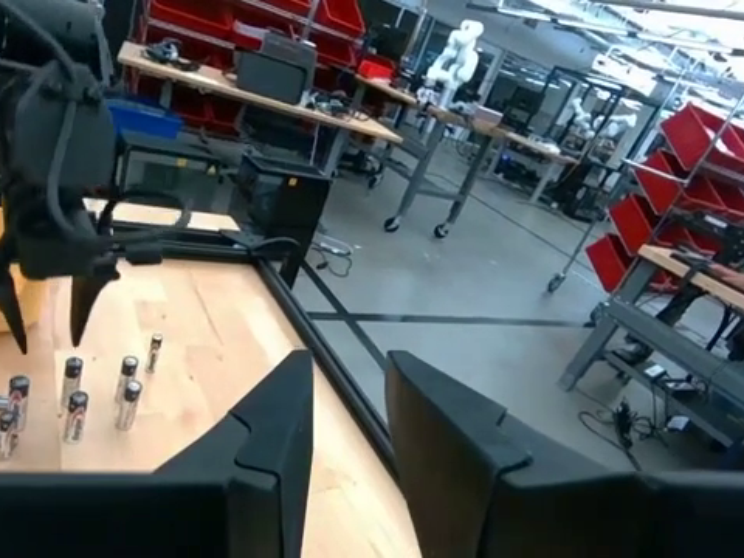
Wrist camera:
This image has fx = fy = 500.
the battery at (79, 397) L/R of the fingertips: Left.
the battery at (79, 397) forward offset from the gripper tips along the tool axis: 243 mm.
